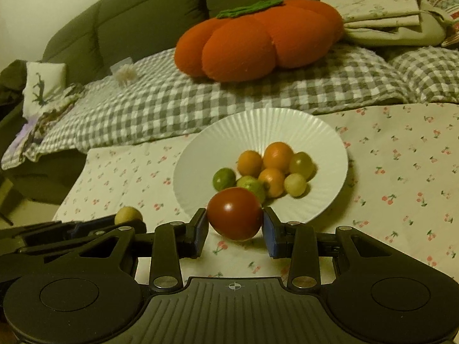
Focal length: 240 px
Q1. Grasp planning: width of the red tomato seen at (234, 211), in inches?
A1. 1.2 in.

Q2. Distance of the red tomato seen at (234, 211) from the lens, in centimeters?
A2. 12.7 cm.

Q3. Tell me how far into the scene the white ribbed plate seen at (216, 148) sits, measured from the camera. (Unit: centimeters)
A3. 34.1 cm.

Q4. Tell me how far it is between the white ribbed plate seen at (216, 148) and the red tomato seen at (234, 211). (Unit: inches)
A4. 8.7 in.

